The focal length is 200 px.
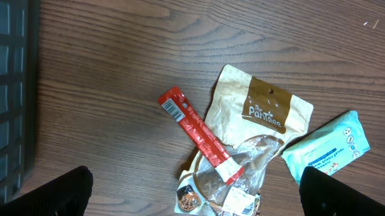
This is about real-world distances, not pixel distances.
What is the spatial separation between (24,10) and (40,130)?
0.147 metres

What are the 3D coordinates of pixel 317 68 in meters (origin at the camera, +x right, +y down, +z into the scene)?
(0.182, -0.059, 0.284)

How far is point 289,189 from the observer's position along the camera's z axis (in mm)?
331

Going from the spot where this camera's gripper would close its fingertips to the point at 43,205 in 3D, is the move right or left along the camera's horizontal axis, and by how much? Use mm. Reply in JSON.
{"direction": "left", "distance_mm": 46}

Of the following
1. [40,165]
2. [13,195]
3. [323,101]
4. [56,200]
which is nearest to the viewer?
[56,200]

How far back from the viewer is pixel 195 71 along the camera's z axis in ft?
0.867

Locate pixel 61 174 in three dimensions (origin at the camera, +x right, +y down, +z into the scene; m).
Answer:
(-0.189, 0.095, 0.276)

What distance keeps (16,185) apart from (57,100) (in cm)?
10.7

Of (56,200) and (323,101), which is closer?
(56,200)

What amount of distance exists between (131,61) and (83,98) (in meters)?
0.081

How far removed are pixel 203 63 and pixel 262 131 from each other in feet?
0.398

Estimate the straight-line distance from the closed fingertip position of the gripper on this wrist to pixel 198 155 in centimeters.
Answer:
18.6

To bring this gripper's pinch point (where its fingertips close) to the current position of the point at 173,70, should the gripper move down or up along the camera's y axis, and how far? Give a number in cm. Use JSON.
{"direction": "up", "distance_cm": 8.4}

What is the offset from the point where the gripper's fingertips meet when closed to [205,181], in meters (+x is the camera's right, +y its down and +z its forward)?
(0.018, 0.072, 0.185)

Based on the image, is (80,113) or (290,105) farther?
(290,105)

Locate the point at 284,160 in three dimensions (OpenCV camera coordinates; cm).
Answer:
(14.7, 8.3, 31.4)

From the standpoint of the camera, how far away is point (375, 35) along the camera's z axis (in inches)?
11.14

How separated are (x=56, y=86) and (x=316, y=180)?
28.9cm

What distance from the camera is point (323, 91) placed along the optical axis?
294 mm

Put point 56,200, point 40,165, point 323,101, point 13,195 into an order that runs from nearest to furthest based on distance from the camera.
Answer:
point 56,200
point 13,195
point 40,165
point 323,101

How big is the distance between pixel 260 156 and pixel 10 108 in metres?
0.302

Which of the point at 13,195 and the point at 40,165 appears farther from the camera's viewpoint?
the point at 40,165

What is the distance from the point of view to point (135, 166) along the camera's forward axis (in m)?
0.286

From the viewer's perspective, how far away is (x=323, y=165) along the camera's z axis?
0.297 meters

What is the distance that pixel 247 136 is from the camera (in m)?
0.269

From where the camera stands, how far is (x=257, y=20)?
0.849 feet

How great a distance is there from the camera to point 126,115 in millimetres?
267
